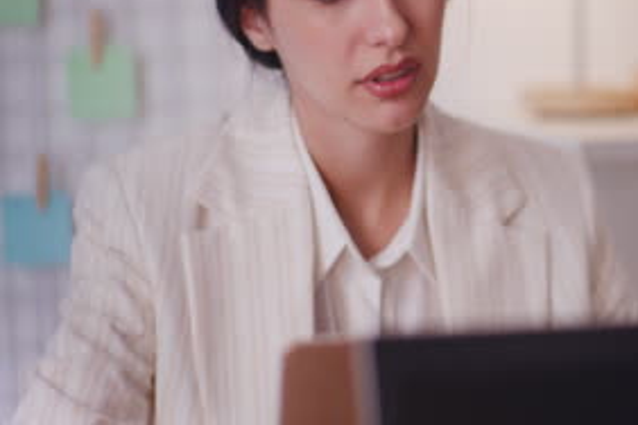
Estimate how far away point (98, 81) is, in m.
2.688
